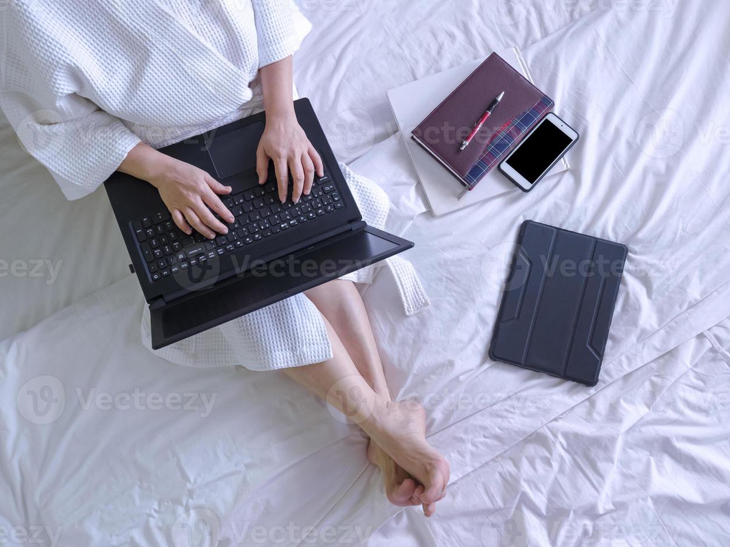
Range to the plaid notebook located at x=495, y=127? Approximately 136.1 centimetres.
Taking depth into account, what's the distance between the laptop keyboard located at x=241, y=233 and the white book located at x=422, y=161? Close to 40.5 centimetres.
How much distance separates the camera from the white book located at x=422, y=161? I'd estimate 137.6 centimetres.
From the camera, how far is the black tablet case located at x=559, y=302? Around 131.6 centimetres.
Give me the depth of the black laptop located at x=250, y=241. 113.2 centimetres or so.
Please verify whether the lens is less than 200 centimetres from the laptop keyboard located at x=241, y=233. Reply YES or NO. YES
